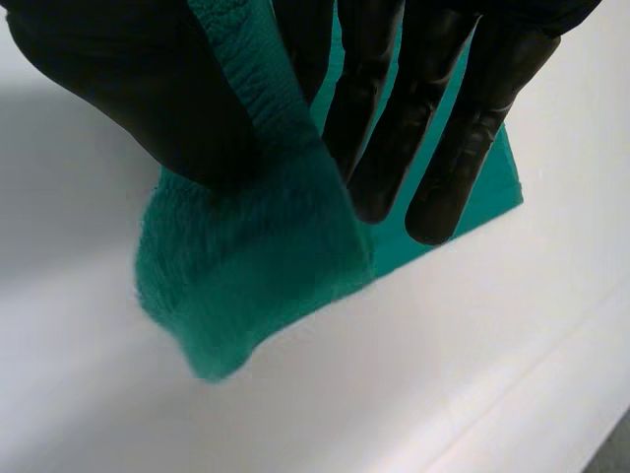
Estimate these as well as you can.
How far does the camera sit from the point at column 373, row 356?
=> 27.9cm
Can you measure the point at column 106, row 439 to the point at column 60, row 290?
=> 8.3cm
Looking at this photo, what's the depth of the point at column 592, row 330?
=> 41.4cm
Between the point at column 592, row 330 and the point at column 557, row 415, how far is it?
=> 9.8cm
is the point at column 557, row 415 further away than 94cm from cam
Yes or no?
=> no
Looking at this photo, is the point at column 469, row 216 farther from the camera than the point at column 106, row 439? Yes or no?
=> yes
